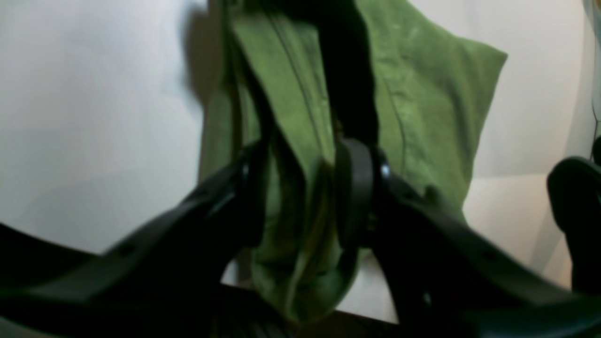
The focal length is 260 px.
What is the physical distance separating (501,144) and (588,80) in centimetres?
30.2

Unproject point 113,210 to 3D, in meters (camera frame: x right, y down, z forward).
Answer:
(-0.095, 0.019, 0.126)

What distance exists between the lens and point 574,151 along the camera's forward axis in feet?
1.283

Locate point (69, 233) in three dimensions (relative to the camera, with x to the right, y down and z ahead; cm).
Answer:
(-11.1, 2.9, 11.8)

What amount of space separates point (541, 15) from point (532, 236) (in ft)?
0.957

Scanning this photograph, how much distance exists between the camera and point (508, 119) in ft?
0.972

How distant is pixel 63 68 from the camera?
0.116 metres

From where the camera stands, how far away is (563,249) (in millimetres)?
373

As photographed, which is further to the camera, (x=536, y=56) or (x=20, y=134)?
(x=536, y=56)

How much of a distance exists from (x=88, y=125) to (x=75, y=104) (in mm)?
11

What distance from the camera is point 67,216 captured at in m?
0.118

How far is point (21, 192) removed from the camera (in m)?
0.110

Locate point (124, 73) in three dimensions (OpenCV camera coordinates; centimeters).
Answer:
(-9.0, -4.9, 12.6)

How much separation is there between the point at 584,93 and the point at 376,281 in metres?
0.498

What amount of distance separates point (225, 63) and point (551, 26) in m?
0.457

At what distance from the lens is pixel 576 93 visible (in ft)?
1.277

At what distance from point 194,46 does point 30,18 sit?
0.068 m

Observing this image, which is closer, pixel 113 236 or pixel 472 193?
pixel 113 236

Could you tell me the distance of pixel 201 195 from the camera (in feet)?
0.257

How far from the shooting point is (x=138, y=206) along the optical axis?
0.130 m
